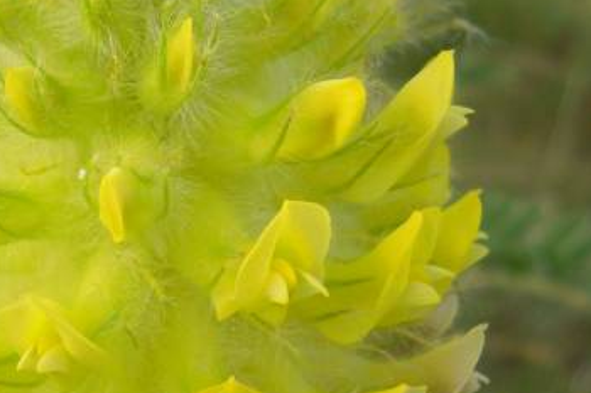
1. distance the spot at (103, 129) and the yellow flower located at (277, 265)
No need to be exact. Write numbers in words.
Two centimetres.
2. the depth at the yellow flower located at (277, 265)? No need to be exact. Write numbers in words.
Eighteen centimetres.
3. What's the depth to the spot at (132, 123)? No need to be exact. Write numbers in words.
Nineteen centimetres.
4. Find the distance between the spot at (374, 368) and the spot at (237, 213). No need to be exact. Write numbers in words.
Two centimetres.
5. Estimate the camera's range to the spot at (374, 368). No need to be exact. Write numbers in words.
Nineteen centimetres.
6. does the spot at (103, 129) exceed 10 centimetres in distance from the camera
(Y/N)
Y.
7. Give me the depth of the spot at (237, 213). No need to be exact. Write numbers in words.
Nineteen centimetres.
